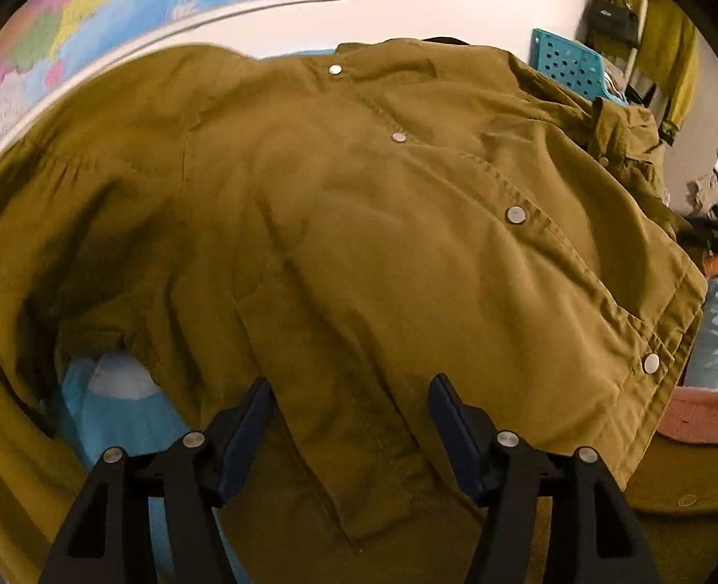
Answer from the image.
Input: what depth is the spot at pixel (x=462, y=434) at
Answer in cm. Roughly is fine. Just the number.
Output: 8
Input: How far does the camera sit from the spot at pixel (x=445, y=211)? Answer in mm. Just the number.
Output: 143
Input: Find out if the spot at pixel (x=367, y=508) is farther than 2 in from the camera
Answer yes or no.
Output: yes
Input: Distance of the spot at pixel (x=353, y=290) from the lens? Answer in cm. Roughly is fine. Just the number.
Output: 12
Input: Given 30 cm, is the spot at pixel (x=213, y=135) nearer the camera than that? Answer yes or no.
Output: yes
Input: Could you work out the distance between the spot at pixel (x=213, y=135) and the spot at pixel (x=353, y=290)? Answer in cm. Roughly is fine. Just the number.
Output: 16
